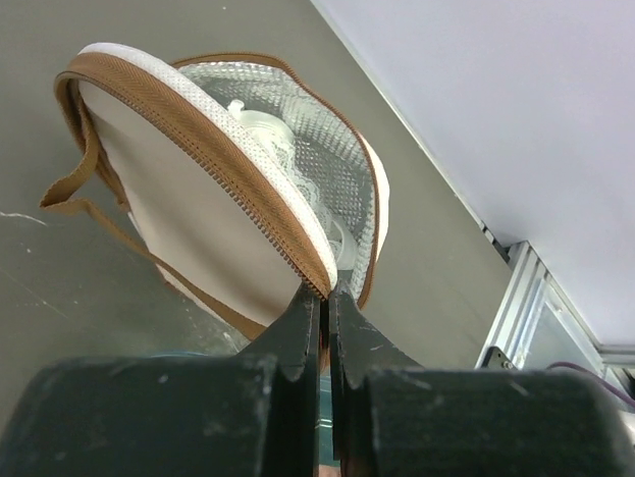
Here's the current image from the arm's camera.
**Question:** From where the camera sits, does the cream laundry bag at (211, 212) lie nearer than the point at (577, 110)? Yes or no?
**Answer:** Yes.

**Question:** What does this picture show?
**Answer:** A black gripper is at the edge of an open white bag with brown zipper trim and a mesh side, resting on a grey surface.

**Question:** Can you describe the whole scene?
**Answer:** A white bag with brown zipper trim sits partly open on a grey surface, with something pale and lacy visible inside it. Two black gripper fingers come up from the bottom and meet at the bag's edge. A plain white surface fills the upper right, with a metal frame below it.

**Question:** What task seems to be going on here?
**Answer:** Handling a zippered bag, perhaps opening or closing it.

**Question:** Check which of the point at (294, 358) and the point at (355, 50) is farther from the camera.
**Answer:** The point at (355, 50).

